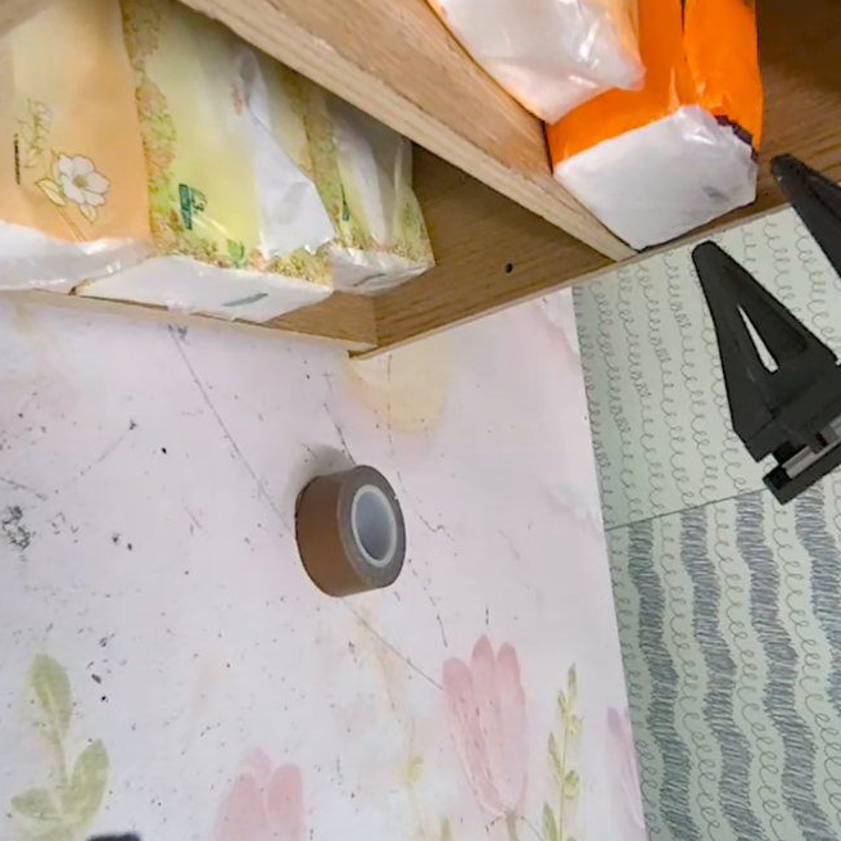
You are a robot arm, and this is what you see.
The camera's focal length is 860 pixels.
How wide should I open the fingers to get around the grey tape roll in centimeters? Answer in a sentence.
The span of the grey tape roll from edge to edge is 5.5 cm.

